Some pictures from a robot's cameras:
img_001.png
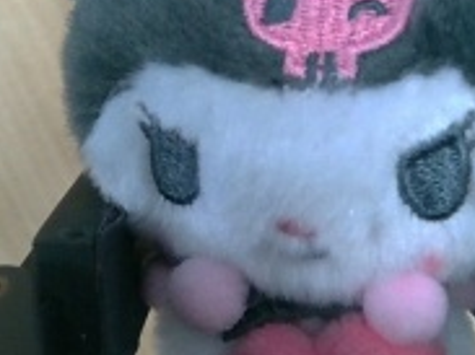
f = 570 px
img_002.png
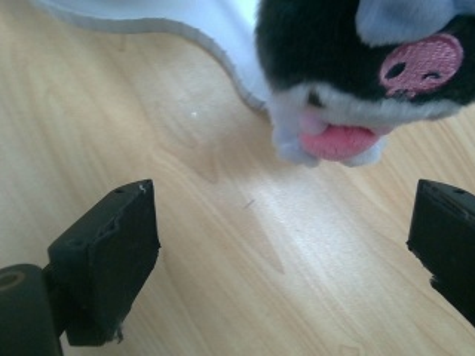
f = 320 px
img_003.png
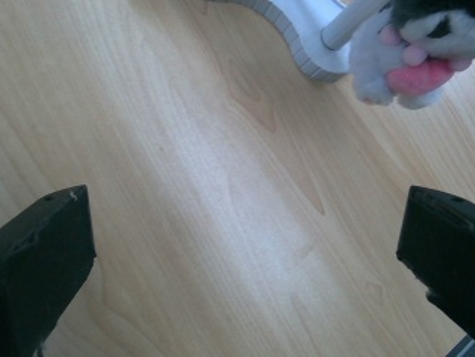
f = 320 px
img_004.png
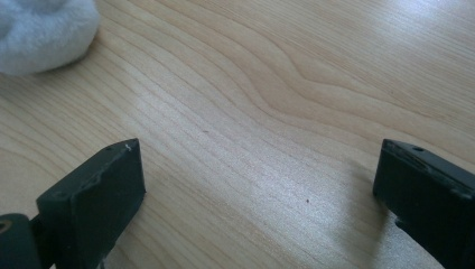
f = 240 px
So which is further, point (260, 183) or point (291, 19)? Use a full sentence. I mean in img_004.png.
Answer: Out of point (260, 183) and point (291, 19), the one further from the camera is point (291, 19).
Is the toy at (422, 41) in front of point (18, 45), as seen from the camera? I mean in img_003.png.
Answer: yep
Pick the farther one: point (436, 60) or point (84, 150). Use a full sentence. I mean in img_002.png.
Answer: For point (436, 60) versus point (84, 150), the deeper object is point (84, 150).
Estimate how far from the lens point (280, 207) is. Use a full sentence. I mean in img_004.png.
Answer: Along the camera's viewing axis, point (280, 207) is 9.7 cm out.
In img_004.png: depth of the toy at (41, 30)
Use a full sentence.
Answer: The toy at (41, 30) has a depth from the camera of 10.1 cm.
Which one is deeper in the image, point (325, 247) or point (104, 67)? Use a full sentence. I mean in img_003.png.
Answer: In terms of distance to the camera, between point (104, 67) and point (325, 247) the larger belongs to point (325, 247).
